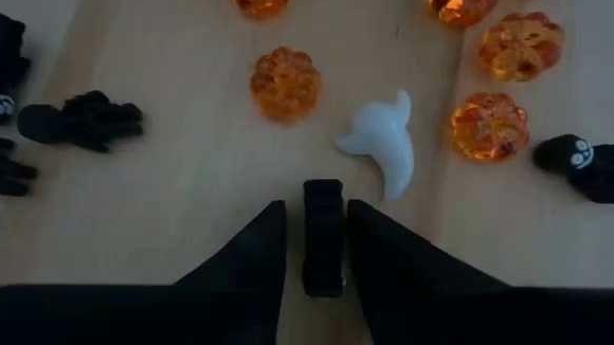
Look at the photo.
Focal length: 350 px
[request] If the arm was aimed at the orange pumpkin but stopped at the white ghost, on which side of its target did it miss, left or right?
[reply] Right
[request] Would a robot that believes the white ghost is further left than the orange pumpkin in this view be mistaken?
[reply] Yes
